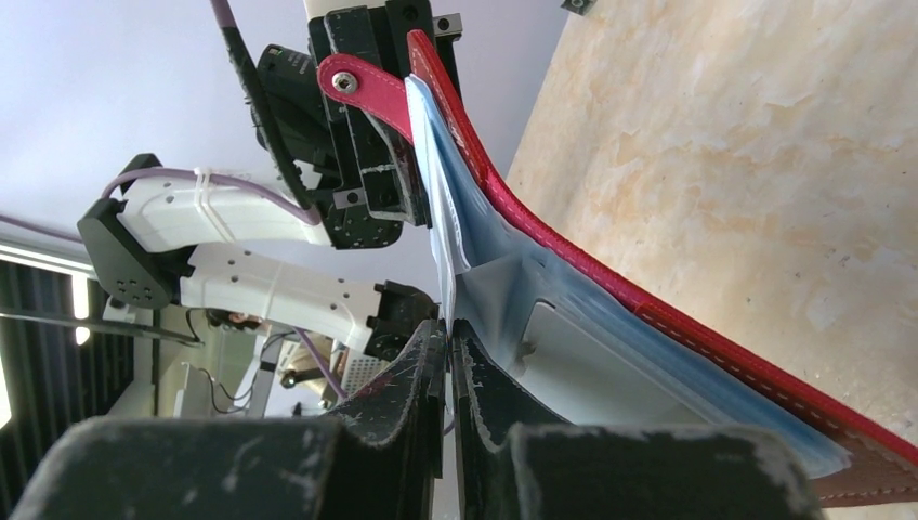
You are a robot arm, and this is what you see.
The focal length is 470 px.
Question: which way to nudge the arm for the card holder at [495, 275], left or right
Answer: right

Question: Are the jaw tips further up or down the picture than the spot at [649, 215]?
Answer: down

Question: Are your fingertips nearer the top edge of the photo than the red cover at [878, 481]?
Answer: yes

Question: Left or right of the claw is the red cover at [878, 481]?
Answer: right

